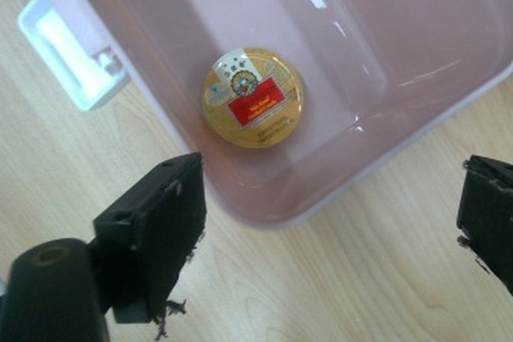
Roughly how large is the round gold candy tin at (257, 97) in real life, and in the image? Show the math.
Physical span ≈ 6.9 cm
Opposite edges: (202, 97), (303, 97)
Span in the image = 303 - 202 = 101 px
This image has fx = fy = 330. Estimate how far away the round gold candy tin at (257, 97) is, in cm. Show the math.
Distance = focal length * physical span / span in the image = 330 * 6.9 / 101 = 22.5 cm
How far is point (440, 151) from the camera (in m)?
0.280
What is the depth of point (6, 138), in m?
0.225
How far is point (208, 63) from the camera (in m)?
0.244
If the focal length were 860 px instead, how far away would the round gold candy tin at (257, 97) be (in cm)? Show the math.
Distance = focal length * physical span / span in the image = 860 * 6.9 / 101 = 58.8 cm
